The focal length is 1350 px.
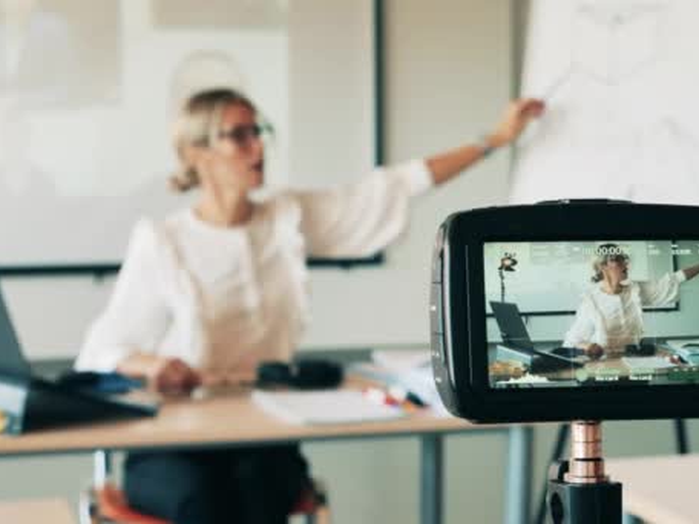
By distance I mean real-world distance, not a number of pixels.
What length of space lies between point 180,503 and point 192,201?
3.76 ft

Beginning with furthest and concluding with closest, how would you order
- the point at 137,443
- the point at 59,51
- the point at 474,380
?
the point at 59,51, the point at 137,443, the point at 474,380

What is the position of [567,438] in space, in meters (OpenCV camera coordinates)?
(0.55, 0.44, 3.37)

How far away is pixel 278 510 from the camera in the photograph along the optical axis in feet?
8.11

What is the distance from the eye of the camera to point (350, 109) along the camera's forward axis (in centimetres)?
348

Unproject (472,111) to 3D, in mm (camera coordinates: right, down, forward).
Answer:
(326, -398, 3555)

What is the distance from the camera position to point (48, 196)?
335 cm

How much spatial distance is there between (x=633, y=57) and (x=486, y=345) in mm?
2056

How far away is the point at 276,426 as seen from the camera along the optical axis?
2195 mm

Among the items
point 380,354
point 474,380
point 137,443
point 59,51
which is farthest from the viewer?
point 59,51

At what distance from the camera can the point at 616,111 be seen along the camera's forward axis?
2.81 metres

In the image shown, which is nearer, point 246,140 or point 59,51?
point 246,140

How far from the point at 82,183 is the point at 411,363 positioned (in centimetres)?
118

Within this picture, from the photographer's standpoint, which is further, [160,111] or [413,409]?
[160,111]

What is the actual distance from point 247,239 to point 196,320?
0.20 metres

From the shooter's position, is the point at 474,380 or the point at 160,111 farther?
the point at 160,111

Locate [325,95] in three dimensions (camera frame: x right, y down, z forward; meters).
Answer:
(-0.06, -0.43, 3.48)

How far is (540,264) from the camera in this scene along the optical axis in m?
0.88

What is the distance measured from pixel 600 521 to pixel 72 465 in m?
2.85

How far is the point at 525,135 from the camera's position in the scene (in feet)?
9.93

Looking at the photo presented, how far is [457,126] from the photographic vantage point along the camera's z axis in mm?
3542

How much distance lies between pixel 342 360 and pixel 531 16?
40.3 inches

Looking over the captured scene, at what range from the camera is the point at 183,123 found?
285 centimetres
